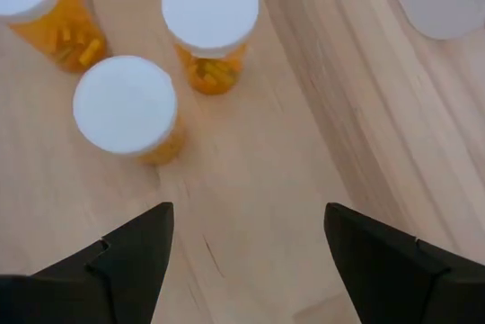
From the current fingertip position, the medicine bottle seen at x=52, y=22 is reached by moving 0.101 metres to the left, 0.072 metres up and 0.068 metres forward.
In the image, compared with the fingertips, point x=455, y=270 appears lower.
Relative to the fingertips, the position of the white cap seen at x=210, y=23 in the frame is higher.
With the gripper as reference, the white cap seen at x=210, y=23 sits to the left.
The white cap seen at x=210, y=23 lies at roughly 0.134 metres from the camera.
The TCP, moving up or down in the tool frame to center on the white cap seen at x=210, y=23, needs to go 0.069 metres up.
